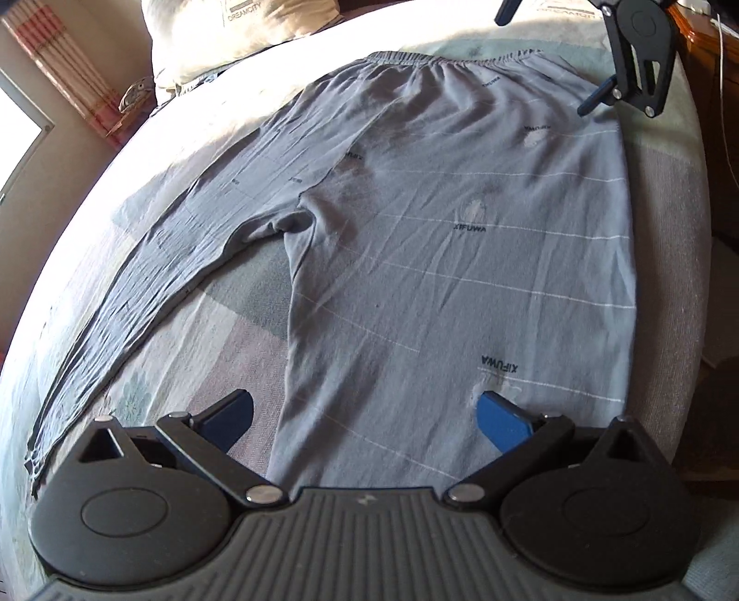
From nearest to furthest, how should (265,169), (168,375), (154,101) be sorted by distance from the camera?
(168,375)
(265,169)
(154,101)

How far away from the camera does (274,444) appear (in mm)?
183

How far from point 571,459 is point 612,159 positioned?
0.21 m

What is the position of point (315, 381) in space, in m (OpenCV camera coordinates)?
(-0.028, 0.039, 0.189)

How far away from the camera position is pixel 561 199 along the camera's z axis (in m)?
0.18

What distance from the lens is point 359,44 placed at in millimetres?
434

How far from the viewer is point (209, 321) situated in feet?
0.86

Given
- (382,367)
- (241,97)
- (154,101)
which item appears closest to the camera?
(382,367)

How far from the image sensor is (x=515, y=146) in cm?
21.3

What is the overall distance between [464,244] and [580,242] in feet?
0.23

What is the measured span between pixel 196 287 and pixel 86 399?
0.742 ft

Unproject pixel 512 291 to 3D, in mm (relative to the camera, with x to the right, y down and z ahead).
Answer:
(77, -11, 168)

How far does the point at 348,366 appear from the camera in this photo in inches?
7.33

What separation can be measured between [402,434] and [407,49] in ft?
1.51

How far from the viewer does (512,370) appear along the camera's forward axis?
0.497 feet

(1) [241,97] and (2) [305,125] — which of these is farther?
(1) [241,97]

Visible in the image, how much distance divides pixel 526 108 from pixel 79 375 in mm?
587

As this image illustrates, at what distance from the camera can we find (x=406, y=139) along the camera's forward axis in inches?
10.26

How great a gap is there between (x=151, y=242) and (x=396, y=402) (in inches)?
15.05

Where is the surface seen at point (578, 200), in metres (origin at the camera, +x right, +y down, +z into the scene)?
(0.132, -0.069, 0.176)

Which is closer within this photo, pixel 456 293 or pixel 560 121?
pixel 456 293

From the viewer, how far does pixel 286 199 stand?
28.4cm
